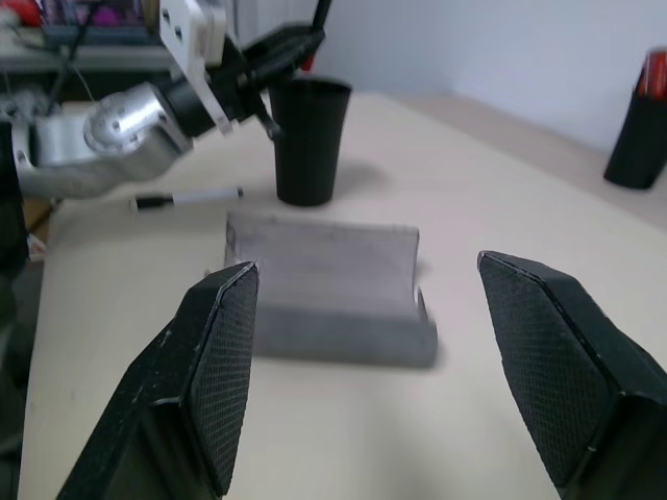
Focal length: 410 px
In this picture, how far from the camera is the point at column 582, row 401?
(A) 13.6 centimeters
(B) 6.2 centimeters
B
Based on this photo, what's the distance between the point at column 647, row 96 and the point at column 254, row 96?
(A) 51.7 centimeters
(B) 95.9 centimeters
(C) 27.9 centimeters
A
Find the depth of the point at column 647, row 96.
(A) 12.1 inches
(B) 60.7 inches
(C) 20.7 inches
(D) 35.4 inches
C
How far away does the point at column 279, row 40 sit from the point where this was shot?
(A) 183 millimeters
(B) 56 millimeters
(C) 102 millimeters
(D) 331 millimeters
D
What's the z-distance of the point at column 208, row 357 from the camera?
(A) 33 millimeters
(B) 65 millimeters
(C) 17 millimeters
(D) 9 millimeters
B
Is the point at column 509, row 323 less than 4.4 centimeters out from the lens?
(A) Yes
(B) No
B
